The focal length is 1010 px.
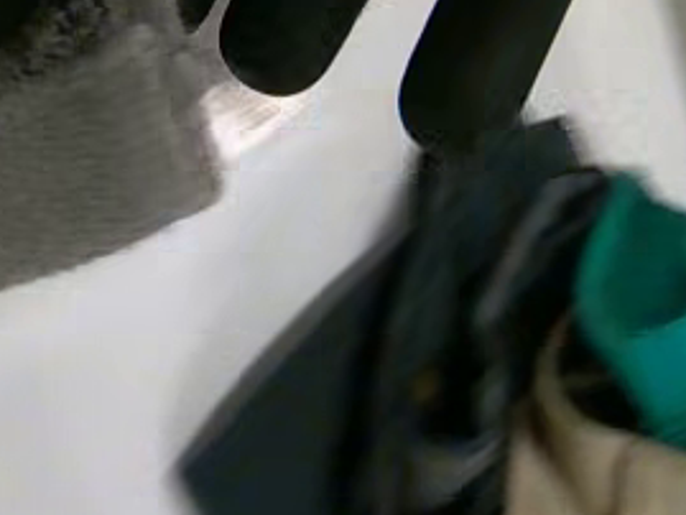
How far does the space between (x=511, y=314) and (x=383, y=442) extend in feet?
0.200

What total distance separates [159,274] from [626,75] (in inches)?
15.52

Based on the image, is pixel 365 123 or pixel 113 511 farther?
pixel 365 123

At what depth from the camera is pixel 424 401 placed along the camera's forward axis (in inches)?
13.10

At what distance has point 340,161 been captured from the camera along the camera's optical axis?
352 millimetres

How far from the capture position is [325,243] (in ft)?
1.112

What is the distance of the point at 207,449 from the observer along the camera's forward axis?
0.286m

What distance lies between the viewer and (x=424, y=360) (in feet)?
1.111

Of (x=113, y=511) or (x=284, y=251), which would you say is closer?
(x=113, y=511)

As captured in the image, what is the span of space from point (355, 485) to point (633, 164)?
322 millimetres

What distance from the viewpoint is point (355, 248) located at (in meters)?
0.352

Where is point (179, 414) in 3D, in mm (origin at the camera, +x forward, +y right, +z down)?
(279, -45, 43)

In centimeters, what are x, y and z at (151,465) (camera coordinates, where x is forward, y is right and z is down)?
(26.9, -5.1, 5.5)

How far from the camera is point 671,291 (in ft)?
1.110

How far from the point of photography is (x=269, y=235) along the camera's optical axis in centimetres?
31.6

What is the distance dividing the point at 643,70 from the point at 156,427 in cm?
44.1

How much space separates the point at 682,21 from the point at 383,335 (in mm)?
418

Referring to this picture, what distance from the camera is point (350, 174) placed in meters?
0.355

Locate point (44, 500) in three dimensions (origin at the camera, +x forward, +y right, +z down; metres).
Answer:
(0.240, -0.071, 0.058)
